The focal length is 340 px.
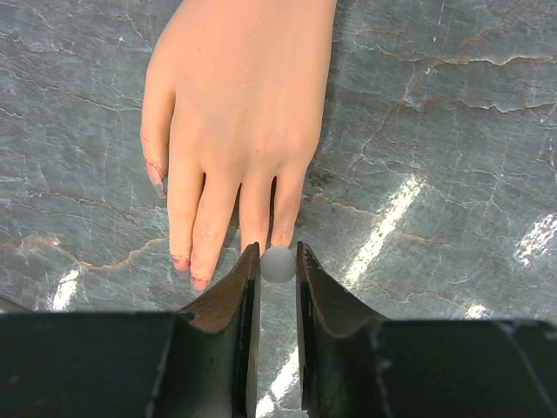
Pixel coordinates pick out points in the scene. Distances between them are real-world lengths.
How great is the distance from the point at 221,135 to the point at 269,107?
2.5 cm

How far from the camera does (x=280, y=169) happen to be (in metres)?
0.165

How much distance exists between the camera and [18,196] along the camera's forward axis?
0.214 m

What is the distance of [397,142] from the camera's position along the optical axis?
0.177 meters

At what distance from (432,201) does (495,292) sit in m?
0.068

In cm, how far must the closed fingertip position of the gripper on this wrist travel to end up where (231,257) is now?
6.7

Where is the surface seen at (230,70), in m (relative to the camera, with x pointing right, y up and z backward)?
(-0.022, 0.058, -0.140)

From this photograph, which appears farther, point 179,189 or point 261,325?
point 179,189

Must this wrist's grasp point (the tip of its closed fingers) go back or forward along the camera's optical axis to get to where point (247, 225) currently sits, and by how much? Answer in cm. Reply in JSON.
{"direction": "forward", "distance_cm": 3.1}

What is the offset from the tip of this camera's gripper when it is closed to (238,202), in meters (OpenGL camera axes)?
(-0.023, 0.023, -0.043)

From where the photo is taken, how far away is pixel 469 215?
184 mm

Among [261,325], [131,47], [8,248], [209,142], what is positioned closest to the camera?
[261,325]

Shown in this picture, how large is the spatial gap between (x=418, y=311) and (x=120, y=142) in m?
0.202

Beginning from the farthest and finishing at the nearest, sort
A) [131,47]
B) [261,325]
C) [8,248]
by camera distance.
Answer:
[8,248] → [131,47] → [261,325]

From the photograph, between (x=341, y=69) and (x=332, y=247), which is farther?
(x=332, y=247)

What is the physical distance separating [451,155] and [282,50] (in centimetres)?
10.2

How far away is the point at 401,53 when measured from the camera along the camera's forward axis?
0.164 m

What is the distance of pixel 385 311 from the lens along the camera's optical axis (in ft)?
0.682

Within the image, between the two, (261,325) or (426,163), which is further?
(426,163)

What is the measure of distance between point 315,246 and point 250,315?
126 millimetres

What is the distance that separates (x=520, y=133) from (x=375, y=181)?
0.244 ft

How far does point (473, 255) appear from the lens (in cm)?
19.1

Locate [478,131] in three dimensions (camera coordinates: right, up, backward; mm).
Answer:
(98, 40, -171)

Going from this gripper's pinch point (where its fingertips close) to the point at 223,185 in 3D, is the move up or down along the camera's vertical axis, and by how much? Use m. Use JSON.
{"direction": "up", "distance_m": 0.030}

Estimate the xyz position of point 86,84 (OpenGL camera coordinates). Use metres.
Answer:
(-0.109, 0.070, -0.187)

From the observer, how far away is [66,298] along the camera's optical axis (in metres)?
0.235

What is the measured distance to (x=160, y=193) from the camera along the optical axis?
0.200 metres
